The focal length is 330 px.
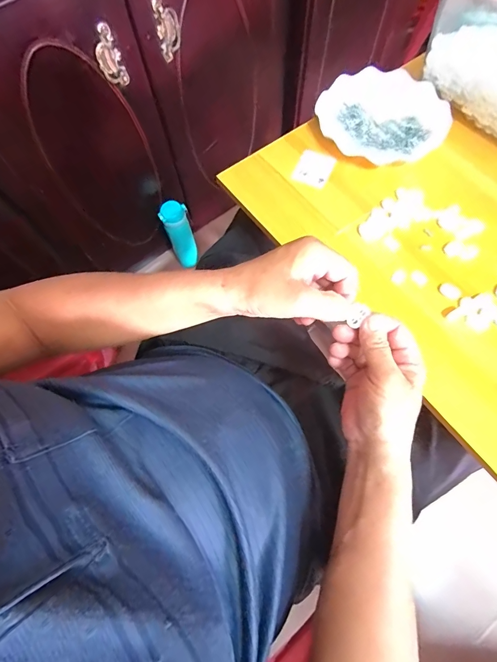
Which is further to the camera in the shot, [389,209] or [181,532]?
[389,209]

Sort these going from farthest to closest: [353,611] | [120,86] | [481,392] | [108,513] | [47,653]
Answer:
[120,86]
[481,392]
[353,611]
[108,513]
[47,653]

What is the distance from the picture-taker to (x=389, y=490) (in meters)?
0.270

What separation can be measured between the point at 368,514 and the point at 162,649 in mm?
181

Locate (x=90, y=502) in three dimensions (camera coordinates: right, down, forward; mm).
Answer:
(-93, 101, 195)

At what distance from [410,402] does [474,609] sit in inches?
31.39

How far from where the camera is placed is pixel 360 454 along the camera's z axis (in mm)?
294

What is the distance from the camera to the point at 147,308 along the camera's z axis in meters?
0.315

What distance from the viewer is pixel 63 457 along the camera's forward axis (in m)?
0.203

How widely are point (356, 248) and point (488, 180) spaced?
0.722 ft

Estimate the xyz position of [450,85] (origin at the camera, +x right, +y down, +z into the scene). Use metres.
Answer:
(0.294, -0.357, 0.485)

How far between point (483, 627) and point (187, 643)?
866 mm

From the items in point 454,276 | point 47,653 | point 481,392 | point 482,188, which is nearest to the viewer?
point 47,653

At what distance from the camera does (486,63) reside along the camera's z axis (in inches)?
20.25

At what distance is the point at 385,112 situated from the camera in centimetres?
51.2

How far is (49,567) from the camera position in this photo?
0.505 ft

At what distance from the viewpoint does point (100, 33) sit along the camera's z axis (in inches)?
19.74

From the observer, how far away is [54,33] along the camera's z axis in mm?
473

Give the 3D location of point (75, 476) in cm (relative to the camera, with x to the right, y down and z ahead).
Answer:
(-10.4, 8.7, 20.0)

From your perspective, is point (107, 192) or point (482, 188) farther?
point (107, 192)

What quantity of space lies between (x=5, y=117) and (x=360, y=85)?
1.873ft

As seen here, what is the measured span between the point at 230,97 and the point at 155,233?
37.2cm

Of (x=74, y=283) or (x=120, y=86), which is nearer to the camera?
(x=74, y=283)
